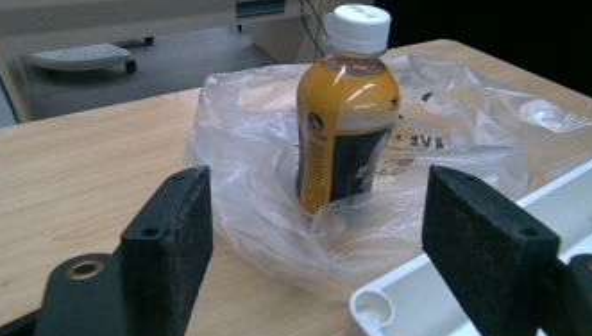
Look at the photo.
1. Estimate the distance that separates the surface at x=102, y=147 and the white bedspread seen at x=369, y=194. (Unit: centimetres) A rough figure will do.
The camera can't see the white bedspread from here.
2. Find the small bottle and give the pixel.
x=346, y=113
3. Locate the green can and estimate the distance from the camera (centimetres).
I'd need a view that shows the green can, and this one doesn't.
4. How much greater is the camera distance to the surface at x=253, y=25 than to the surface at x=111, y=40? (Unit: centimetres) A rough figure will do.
Looks like 84cm.
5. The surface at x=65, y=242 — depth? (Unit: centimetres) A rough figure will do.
Depth: 28cm.
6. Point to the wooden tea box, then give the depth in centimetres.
I can't find the wooden tea box in this picture.
